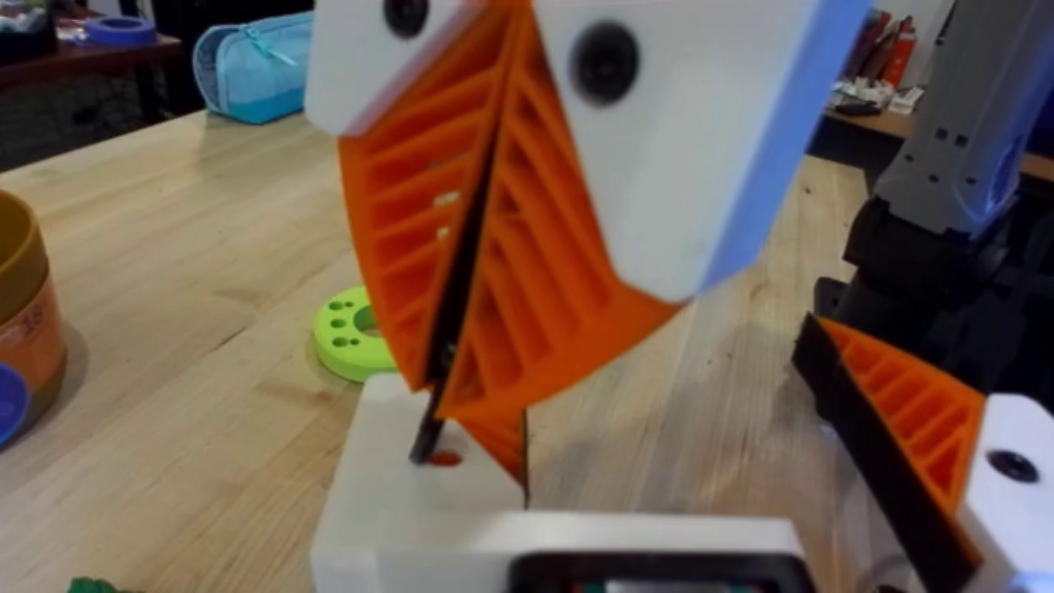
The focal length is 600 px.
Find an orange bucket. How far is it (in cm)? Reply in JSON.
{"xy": [25, 313], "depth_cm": 29.3}
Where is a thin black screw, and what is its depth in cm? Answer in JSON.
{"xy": [429, 434], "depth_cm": 15.6}
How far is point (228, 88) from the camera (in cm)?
67.6
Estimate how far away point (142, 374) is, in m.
0.37
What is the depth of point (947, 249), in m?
0.39
